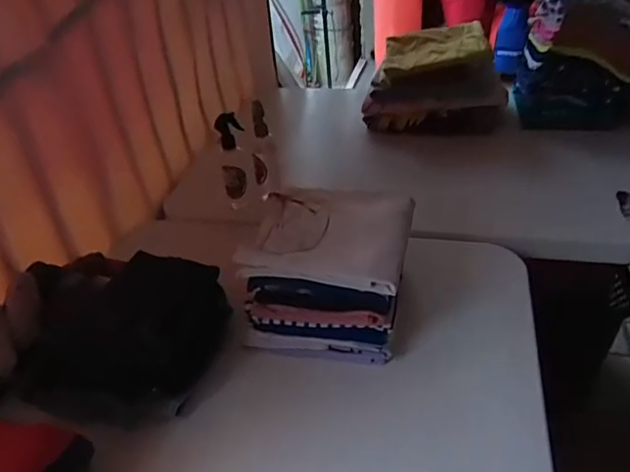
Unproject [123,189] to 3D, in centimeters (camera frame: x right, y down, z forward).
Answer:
(-37.7, -9.3, 104.1)

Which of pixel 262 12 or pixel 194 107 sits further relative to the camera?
pixel 262 12

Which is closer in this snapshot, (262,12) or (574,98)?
(574,98)

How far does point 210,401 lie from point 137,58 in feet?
2.400

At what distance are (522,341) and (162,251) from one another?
0.717 metres

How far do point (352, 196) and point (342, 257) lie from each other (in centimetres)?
18.5

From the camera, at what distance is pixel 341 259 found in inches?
26.09

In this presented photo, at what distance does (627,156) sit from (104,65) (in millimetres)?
1246

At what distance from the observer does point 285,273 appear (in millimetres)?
677

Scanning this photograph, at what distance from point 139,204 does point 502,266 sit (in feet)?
2.323

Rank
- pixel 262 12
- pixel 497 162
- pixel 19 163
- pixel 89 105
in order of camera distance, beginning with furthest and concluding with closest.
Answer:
pixel 262 12 → pixel 497 162 → pixel 89 105 → pixel 19 163

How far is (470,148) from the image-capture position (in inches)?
53.20

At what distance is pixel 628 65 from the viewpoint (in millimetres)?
1144

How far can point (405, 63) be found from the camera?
125.2 cm

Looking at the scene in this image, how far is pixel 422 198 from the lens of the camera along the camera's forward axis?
146.6 cm

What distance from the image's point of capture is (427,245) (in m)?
0.913

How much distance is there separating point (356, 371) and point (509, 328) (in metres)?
0.252

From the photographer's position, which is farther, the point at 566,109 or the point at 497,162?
the point at 497,162

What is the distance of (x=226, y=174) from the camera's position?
1044 millimetres

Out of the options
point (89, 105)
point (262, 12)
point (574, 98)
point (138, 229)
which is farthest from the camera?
point (262, 12)

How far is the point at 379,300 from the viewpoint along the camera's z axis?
665 mm

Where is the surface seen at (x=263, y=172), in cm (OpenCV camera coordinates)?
(-10.4, -12.7, 105.8)

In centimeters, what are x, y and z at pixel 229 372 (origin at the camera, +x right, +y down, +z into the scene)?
(-11.7, 18.6, 71.3)
